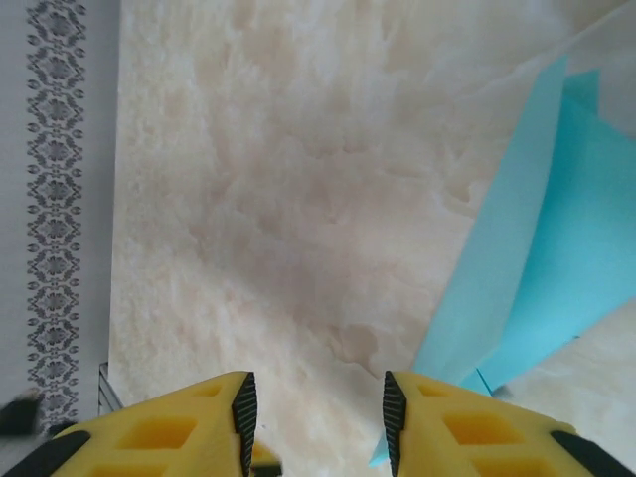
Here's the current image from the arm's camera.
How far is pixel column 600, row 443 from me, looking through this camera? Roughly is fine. about 14 cm
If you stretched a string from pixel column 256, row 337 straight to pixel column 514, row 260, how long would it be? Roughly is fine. about 21 cm
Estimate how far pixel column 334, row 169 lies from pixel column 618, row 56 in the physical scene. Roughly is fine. about 15 cm
